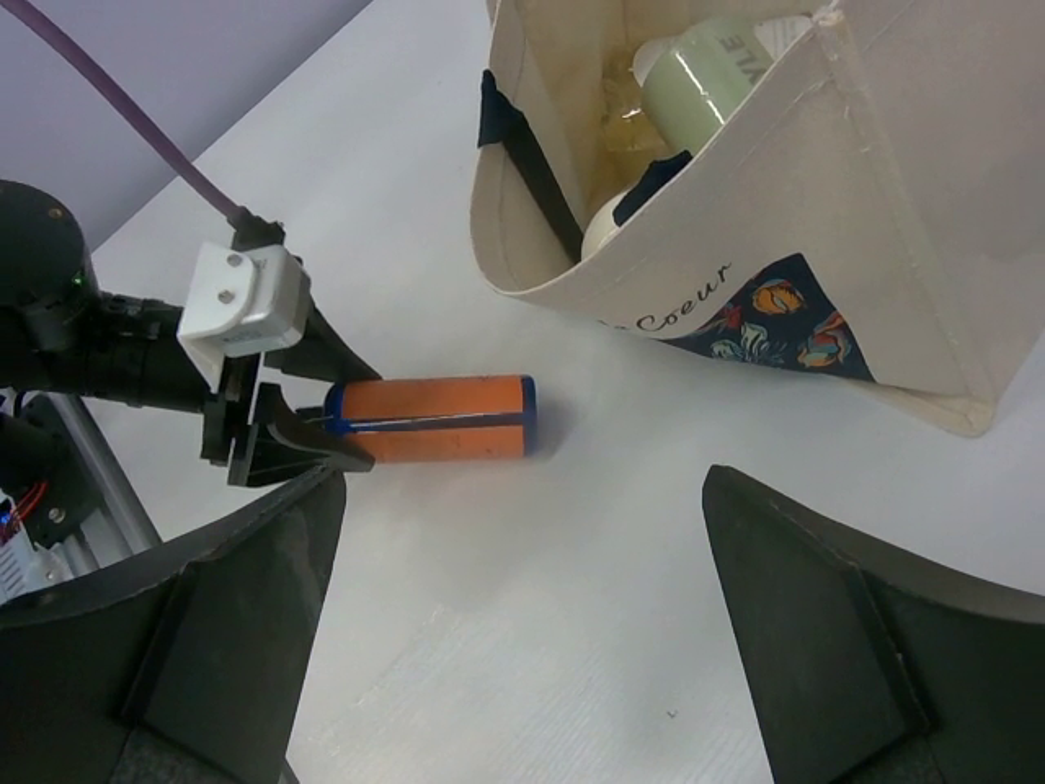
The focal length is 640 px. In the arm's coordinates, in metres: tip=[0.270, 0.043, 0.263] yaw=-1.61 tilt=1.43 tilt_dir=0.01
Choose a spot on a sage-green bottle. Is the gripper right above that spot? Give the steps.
Sage-green bottle: pixel (698, 74)
Spot straight below the gripper: (665, 661)
Offset right in the image ≈ 0.069 m
Offset up in the image ≈ 0.254 m
Image right, in the arm's axes = (cos(yaw), sin(yaw)) = (cos(-1.61), sin(-1.61)) = (-0.039, -0.999)
Image up, in the arm's axes = (-sin(yaw), cos(yaw)) = (0.999, -0.039)
Move = offset right × image right + offset up × image up = 0.069 × (-0.039, -0.999) + 0.254 × (0.999, -0.039) = (0.251, -0.079) m
New position = tip + move = (0.270, 0.043) + (0.251, -0.079) = (0.521, -0.036) m
Length of the move = √(0.251² + (-0.079)²) = 0.263 m
Lined up (within 0.02 m)? 0.263 ≥ 0.02, so no
